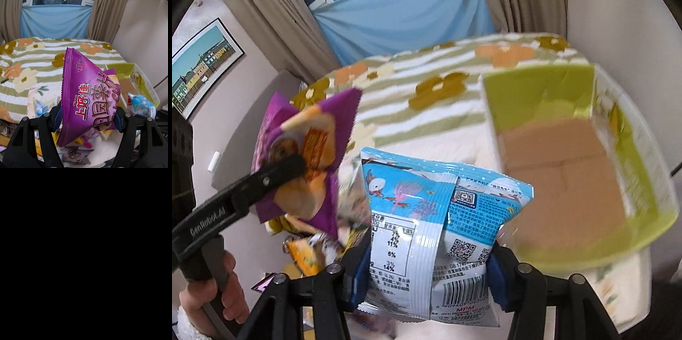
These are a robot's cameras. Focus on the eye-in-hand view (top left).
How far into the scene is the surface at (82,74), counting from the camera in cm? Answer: 9.9 cm
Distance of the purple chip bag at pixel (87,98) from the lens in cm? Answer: 9.0 cm
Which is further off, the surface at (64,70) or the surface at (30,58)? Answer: The surface at (30,58)
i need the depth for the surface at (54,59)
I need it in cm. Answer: 80.8 cm
